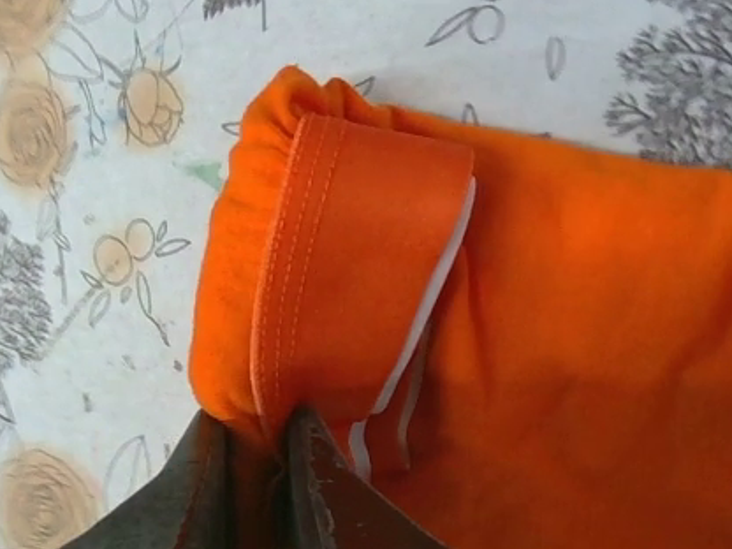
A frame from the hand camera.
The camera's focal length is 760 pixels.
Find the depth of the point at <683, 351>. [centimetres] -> Approximately 13.4 cm.
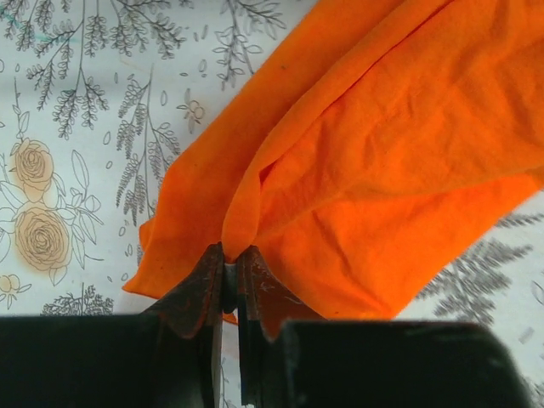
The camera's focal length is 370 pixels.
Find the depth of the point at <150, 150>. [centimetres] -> Approximately 17.2 cm.
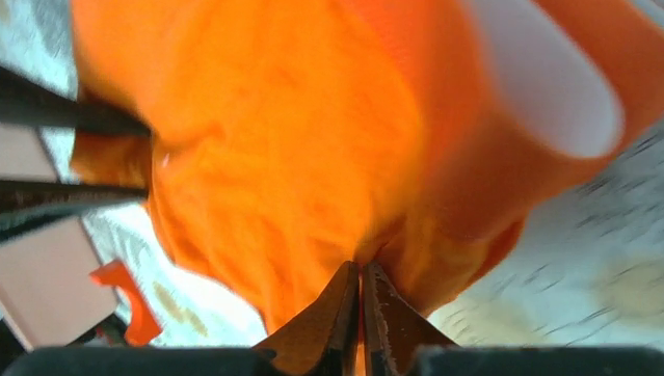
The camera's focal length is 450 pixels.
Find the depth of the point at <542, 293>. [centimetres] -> Approximately 11.7 cm.
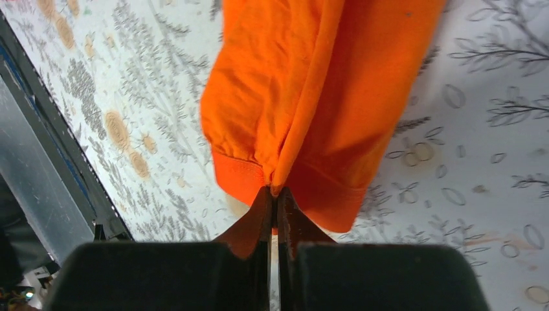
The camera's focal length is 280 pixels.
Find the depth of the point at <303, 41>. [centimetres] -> Approximately 11.7 cm.
